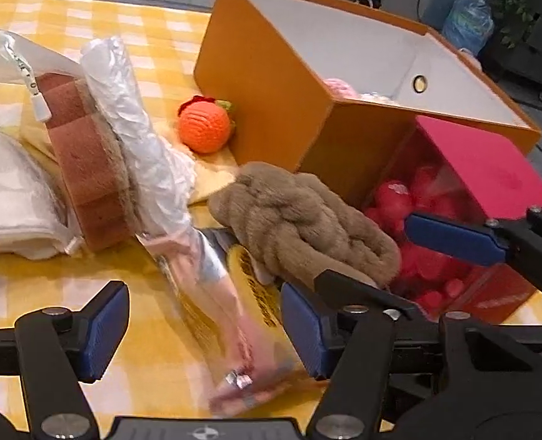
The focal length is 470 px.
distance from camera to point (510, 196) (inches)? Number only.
10.9
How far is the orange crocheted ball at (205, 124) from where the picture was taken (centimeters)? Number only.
35.9
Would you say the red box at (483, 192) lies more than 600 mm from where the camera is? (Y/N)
N.
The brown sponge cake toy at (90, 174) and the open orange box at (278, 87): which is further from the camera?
open orange box
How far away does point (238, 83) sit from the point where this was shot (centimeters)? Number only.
37.9
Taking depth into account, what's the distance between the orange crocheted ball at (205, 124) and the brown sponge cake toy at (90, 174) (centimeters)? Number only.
15.1
